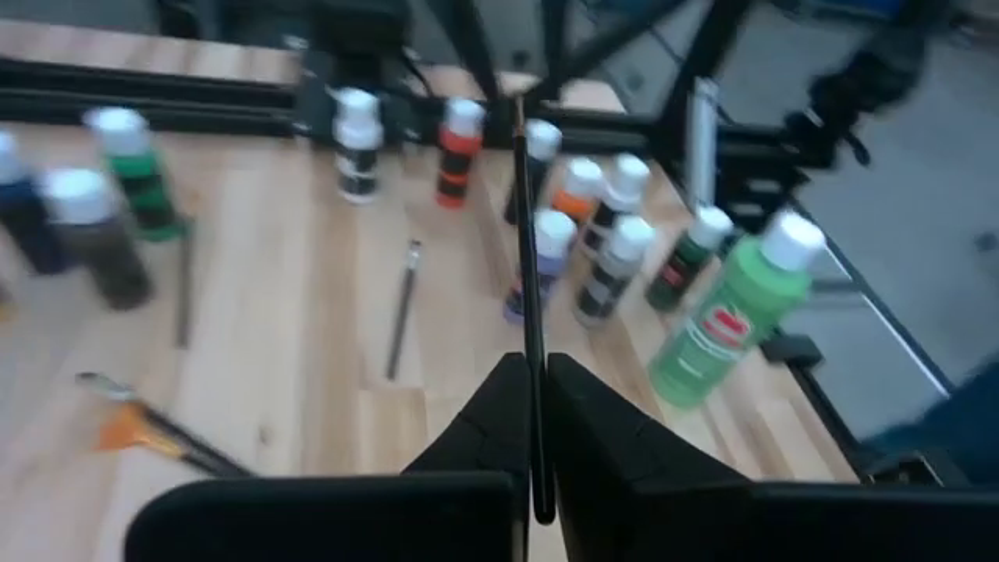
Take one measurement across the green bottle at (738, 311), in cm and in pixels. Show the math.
Real span ≈ 4.7 cm
Edges: (714, 286), (764, 338)
Span in the image = √((764 − 714)² + (338 − 286)²) = 72 px
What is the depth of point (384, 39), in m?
0.46
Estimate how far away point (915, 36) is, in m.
0.56
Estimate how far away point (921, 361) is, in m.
1.74
